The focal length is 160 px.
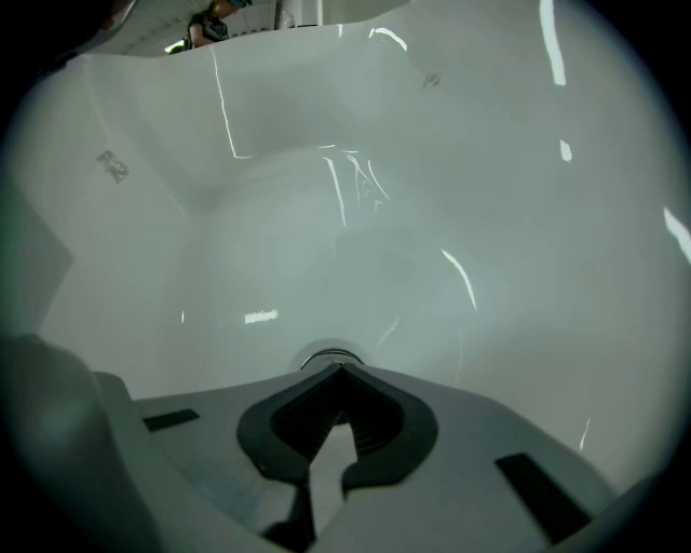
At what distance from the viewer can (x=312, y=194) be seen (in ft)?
1.070

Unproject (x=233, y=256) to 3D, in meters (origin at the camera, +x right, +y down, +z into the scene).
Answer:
(-0.235, -0.051, 0.298)

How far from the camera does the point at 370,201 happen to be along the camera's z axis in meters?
0.330

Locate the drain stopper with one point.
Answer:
[327,355]

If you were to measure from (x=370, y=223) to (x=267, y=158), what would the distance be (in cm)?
31.1

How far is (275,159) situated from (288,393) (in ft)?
1.522

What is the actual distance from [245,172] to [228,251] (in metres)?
0.208

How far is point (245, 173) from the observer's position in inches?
12.72

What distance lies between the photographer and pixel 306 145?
0.333m

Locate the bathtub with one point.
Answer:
[475, 183]

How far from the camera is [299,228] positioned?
31.9 cm

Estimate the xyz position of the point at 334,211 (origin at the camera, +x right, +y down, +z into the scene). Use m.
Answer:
(-0.026, -0.147, 0.326)

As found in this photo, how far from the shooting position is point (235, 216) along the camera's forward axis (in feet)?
1.026

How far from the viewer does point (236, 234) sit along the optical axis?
0.307m

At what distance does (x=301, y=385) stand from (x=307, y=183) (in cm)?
37.5

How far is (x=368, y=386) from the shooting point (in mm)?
78
